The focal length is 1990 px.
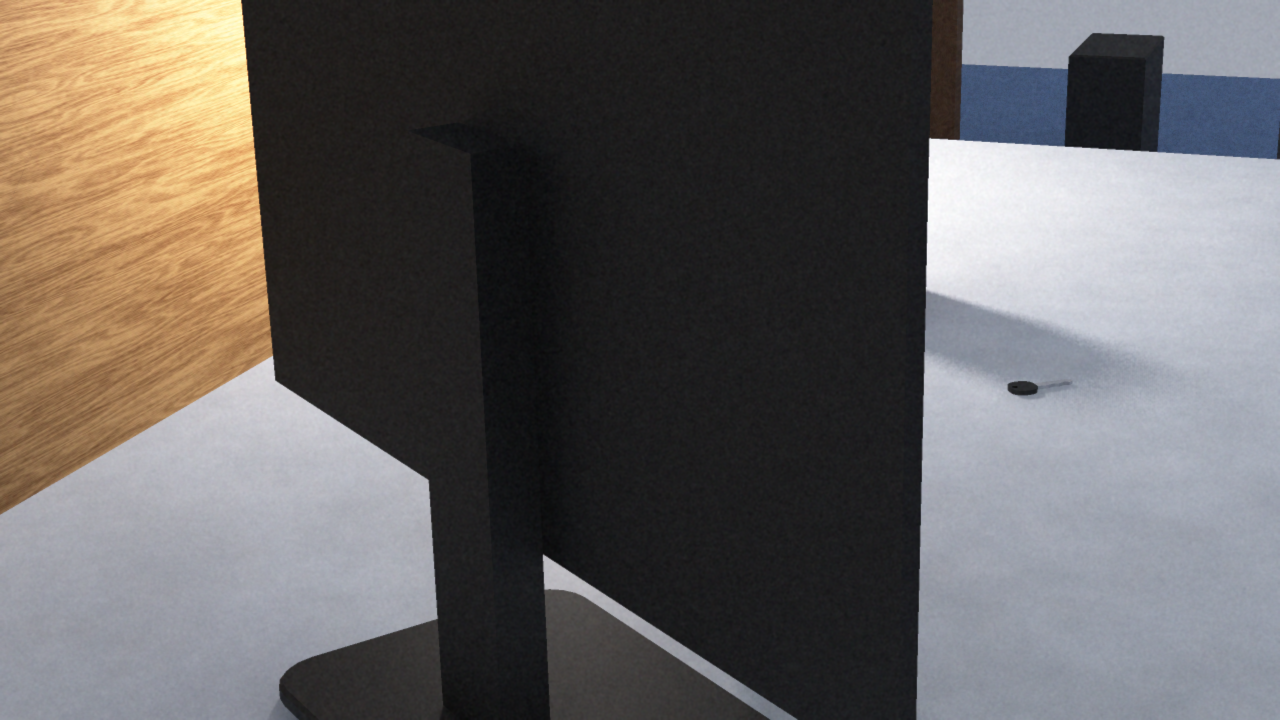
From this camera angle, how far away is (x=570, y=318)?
0.799m

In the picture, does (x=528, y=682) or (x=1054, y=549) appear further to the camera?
(x=1054, y=549)

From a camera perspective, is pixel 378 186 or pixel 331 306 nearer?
pixel 378 186

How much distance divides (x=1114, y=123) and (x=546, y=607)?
137.57 inches

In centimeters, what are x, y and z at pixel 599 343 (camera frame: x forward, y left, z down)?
(78.4, 1.6, -0.7)

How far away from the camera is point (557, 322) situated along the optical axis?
0.809m

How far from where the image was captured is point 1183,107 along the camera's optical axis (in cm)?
512.8

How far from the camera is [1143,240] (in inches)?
65.43

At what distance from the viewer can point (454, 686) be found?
902 mm

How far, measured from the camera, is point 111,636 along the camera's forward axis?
3.327 feet

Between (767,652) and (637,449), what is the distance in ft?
0.325

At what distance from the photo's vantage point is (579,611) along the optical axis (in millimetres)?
1005

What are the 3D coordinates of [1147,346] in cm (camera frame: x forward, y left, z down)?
(140.4, -35.9, -1.0)

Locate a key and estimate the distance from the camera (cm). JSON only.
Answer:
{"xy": [1034, 387], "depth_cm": 132.0}

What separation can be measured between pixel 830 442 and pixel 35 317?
1.117m

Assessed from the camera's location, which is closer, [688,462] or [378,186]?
[688,462]

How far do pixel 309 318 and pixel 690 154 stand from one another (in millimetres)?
377

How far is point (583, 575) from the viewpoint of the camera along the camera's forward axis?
32.82 inches
